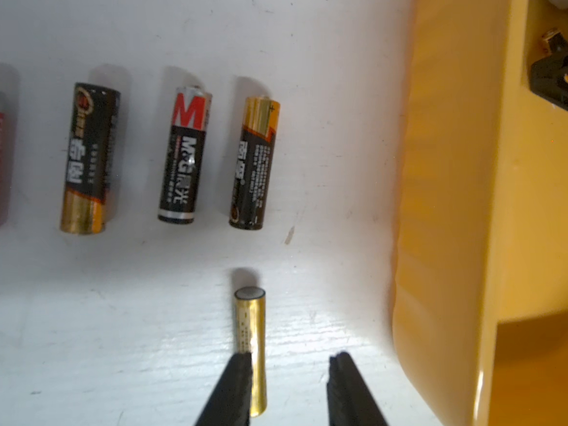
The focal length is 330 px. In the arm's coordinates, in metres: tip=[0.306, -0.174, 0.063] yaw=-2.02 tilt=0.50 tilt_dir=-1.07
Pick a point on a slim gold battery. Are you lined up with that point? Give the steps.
Slim gold battery: pixel (250, 328)
Where the gripper would land: (264, 307)
Gap right in the picture ≈ -0.006 m
Gap up in the picture ≈ -0.008 m
Picture right, in the arm's axes = (cos(yaw), sin(yaw)) = (cos(-2.02), sin(-2.02)) = (-0.434, -0.901)
Picture up, in the arm's axes = (-sin(yaw), cos(yaw)) = (0.901, -0.434)
Move = gap right × picture right + gap up × picture up = -0.006 × (-0.434, -0.901) + (-0.008) × (0.901, -0.434) = (-0.005, 0.009) m
Target = tip + move = (0.306, -0.174) + (-0.005, 0.009) = (0.301, -0.165) m
Length of the move = √((-0.005)² + 0.009²) = 0.010 m
Lined up (within 0.02 m)? 0.010 < 0.02, so yes
